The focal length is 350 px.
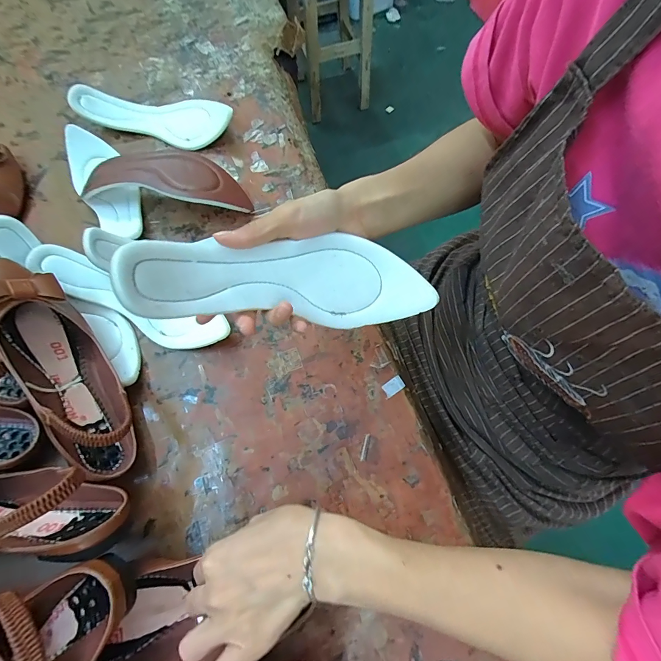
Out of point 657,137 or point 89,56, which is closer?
point 657,137

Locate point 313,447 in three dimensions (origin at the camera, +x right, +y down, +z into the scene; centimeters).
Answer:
(-1.8, 12.5, 37.8)

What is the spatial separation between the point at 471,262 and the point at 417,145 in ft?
4.67

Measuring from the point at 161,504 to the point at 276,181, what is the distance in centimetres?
42.5

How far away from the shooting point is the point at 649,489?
0.22m

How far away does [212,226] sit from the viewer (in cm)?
48.1

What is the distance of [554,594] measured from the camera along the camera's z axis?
0.751 ft

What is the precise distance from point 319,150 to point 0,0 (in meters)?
0.98

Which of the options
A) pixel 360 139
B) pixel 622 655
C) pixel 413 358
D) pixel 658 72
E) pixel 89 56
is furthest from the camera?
pixel 360 139

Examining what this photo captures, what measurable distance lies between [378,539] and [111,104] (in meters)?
0.69

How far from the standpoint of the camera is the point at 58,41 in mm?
640

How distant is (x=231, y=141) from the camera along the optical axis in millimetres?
525

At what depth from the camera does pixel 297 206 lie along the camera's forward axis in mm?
266

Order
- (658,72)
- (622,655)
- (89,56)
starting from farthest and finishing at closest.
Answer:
(89,56)
(622,655)
(658,72)

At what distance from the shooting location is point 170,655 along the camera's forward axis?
305 millimetres

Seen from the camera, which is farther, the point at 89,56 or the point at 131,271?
the point at 89,56

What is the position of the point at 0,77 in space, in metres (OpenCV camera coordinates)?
(-0.559, -0.429, 0.599)

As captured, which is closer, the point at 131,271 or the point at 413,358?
the point at 131,271

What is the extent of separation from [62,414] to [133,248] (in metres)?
0.24

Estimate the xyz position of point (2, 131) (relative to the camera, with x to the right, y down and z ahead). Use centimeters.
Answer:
(-53.3, -32.4, 57.4)

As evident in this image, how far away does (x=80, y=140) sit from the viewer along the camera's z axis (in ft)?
1.68

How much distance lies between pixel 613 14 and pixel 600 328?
158mm

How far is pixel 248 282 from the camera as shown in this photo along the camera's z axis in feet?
0.93
